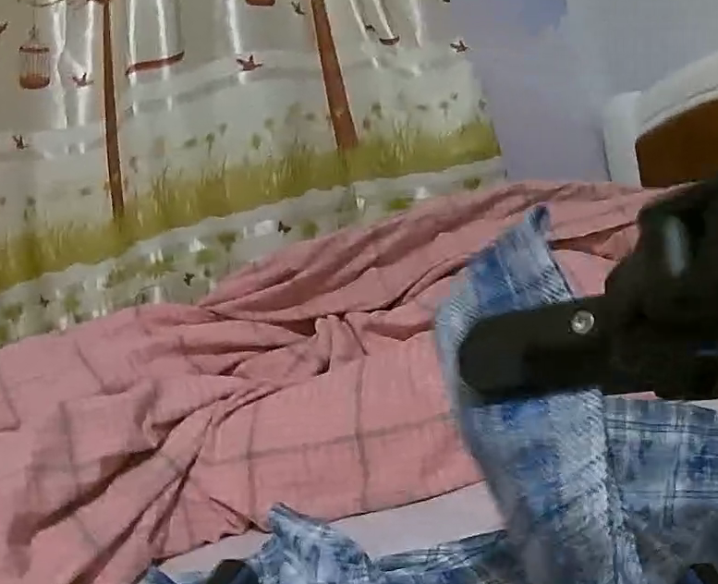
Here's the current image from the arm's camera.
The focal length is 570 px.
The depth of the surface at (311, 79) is 1.102 meters.
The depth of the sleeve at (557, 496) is 0.125 meters.
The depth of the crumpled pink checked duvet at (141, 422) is 0.552 meters.
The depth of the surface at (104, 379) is 0.595 meters.
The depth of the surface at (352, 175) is 1.164 meters.
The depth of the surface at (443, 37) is 1.184 meters.
